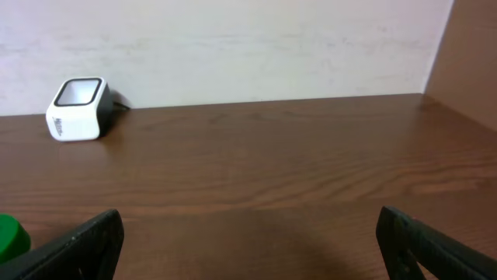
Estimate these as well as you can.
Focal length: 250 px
From the end effector fingertips to the green lid it is 208 mm.
